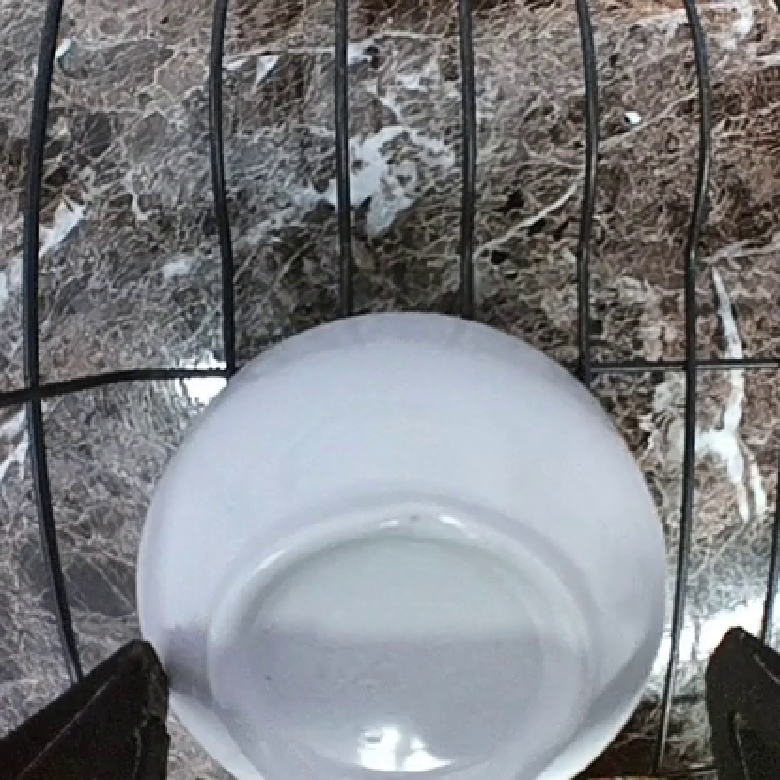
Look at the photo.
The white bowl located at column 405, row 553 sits 0.025 metres from the gripper's fingertips.
